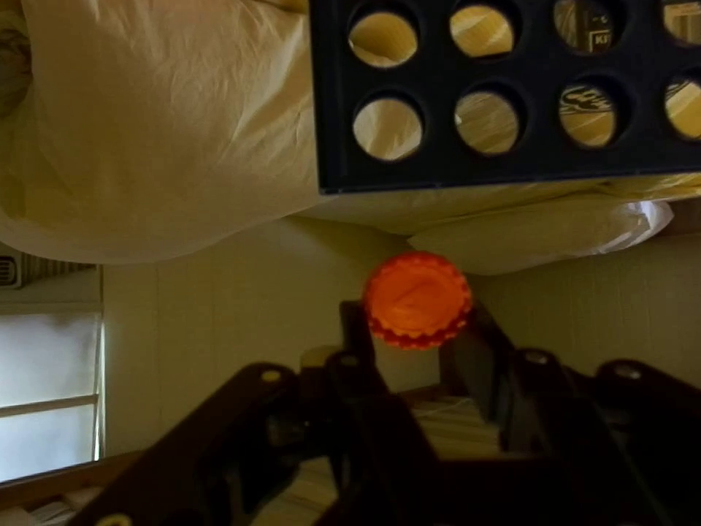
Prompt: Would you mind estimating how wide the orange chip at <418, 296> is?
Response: About 0.032 meters

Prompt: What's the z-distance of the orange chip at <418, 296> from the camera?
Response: About 0.161 meters

